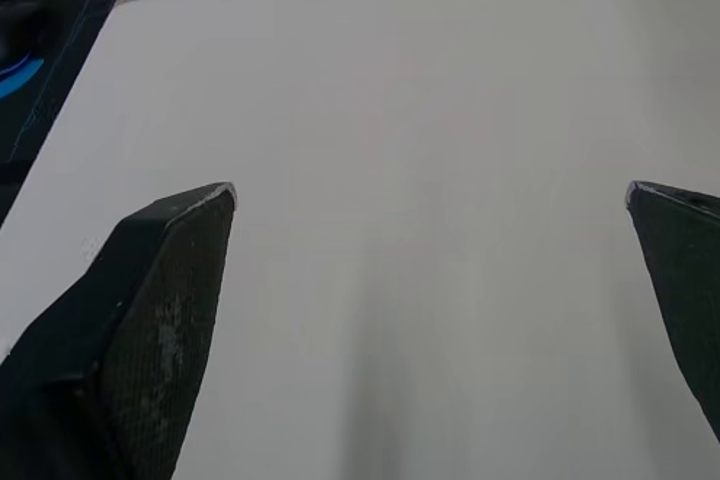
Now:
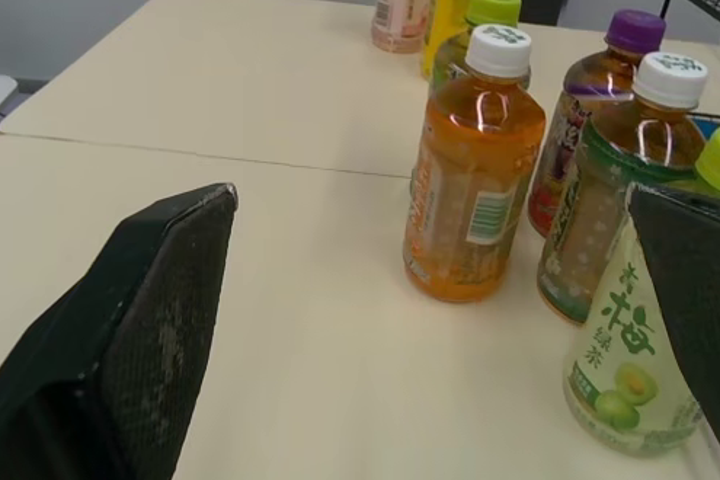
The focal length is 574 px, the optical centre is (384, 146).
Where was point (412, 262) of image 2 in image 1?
out of view
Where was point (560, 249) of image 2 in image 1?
out of view
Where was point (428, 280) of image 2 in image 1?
out of view
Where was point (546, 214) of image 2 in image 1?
out of view
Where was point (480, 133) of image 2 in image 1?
out of view
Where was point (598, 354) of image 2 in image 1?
out of view
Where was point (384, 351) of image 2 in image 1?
out of view
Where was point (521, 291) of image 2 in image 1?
out of view
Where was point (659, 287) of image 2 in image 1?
on the gripper
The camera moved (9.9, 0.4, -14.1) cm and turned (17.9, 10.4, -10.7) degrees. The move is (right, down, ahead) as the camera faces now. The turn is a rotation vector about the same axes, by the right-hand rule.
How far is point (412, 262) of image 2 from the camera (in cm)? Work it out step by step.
Same point in image 1: out of view, so can't triangulate
Depth ≈ 33.0 cm
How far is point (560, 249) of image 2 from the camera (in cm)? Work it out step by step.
Same point in image 1: out of view, so can't triangulate
Depth ≈ 31.6 cm
